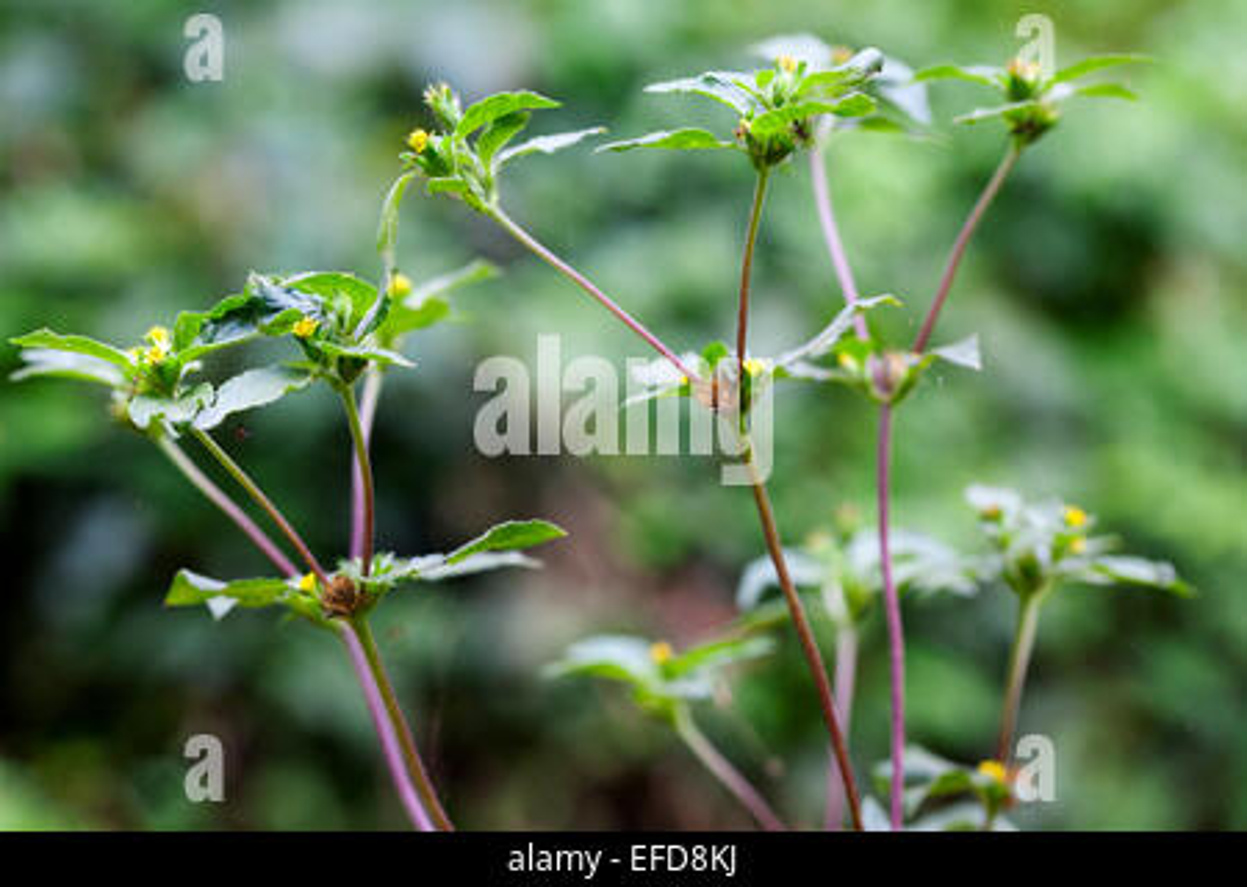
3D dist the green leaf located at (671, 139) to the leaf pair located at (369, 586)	93 mm
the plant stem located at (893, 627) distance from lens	332 mm
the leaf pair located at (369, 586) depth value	298 mm
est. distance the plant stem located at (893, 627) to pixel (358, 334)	117 mm
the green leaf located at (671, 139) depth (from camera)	297 mm
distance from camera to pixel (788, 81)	305 mm
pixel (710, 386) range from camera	305 mm
